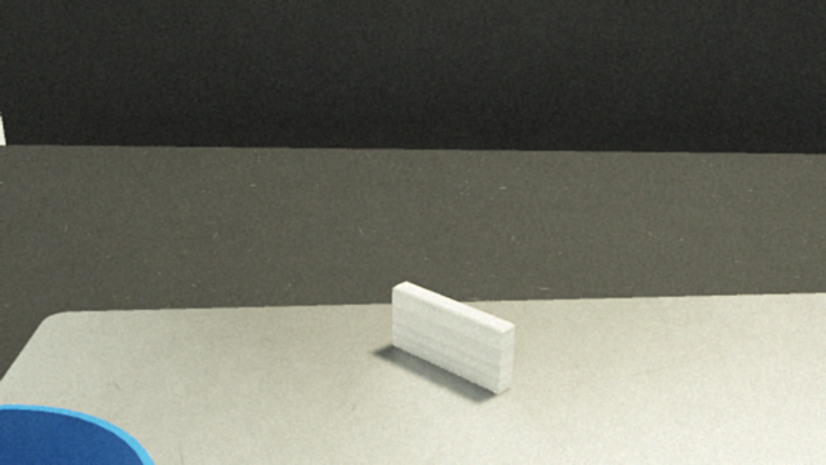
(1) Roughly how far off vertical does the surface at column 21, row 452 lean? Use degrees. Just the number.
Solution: 1
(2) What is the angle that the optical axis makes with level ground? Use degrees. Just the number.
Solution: 20
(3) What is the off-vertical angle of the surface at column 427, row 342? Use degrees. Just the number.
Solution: 0
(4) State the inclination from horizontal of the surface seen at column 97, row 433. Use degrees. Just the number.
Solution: 89
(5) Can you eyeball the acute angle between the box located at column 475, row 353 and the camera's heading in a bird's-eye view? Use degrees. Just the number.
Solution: 47
